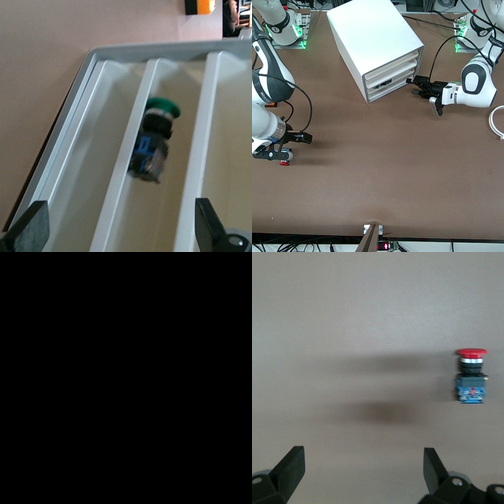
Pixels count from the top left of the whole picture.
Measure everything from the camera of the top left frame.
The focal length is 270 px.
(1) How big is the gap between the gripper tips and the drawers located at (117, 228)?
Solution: Approximately 7.1 cm
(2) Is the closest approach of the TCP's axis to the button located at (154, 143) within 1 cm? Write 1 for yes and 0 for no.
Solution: 0
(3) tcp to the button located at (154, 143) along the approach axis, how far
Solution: Approximately 8.8 cm
